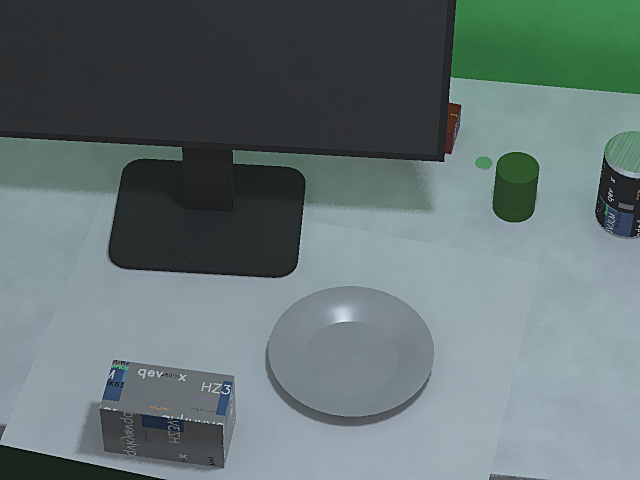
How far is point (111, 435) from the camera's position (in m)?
2.296

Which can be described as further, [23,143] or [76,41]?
[23,143]

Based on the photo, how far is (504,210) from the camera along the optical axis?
2533mm

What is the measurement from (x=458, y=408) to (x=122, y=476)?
874mm

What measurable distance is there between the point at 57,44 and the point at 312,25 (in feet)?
0.920

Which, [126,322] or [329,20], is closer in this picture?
[329,20]

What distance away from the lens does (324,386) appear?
2377mm

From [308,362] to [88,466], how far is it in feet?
2.655

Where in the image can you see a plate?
(351, 351)

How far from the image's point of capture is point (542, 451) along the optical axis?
2327 mm

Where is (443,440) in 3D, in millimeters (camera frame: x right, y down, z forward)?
(133, 217, 2335)

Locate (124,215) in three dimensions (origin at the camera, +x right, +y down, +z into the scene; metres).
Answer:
(-0.229, -0.029, 2.532)

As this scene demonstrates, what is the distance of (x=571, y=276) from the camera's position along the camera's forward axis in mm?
2490

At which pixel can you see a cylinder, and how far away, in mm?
(515, 187), 2498 mm

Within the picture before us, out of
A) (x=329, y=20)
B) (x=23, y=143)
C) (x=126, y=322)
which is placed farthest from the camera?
(x=23, y=143)

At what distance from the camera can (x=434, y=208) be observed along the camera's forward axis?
100.69 inches

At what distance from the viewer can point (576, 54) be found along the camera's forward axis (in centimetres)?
274.3

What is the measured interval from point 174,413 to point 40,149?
497 millimetres

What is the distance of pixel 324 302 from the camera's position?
96.16 inches
